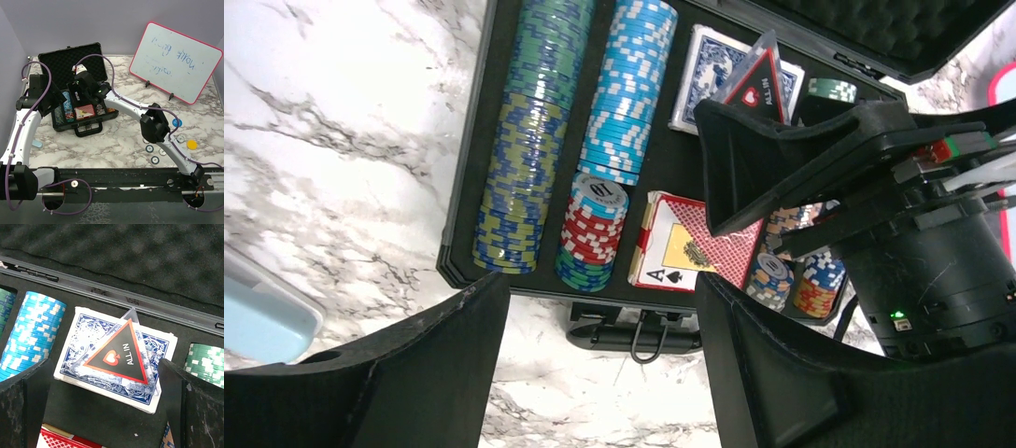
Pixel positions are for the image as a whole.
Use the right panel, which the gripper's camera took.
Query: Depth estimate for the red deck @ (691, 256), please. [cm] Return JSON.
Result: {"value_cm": 28.5}
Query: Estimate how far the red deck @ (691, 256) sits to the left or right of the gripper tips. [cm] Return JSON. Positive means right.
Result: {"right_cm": 5.5}
